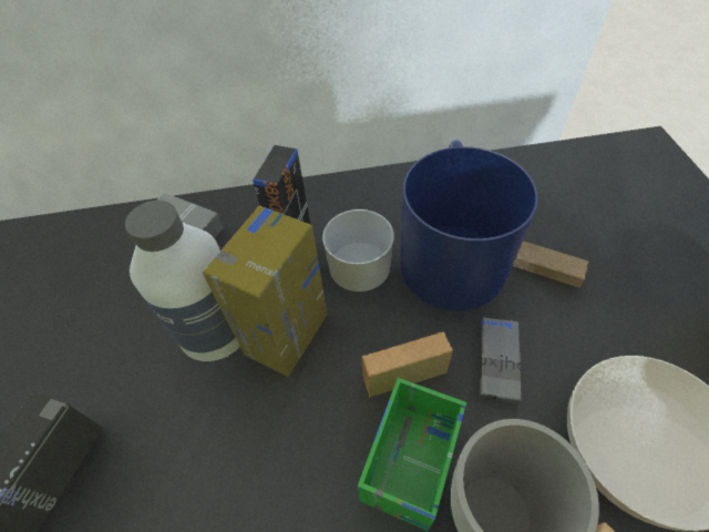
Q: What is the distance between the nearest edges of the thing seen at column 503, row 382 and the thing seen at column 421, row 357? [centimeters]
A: 2.5
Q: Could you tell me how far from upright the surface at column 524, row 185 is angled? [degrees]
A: 1
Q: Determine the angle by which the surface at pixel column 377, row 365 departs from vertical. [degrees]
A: 90
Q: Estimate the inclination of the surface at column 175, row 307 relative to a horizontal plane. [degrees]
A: 90
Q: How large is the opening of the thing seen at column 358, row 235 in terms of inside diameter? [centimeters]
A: 5.5
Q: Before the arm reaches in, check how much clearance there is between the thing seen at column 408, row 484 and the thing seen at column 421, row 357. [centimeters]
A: 0.9
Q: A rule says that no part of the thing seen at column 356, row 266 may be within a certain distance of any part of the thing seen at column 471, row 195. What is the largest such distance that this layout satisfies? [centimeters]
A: 0.6
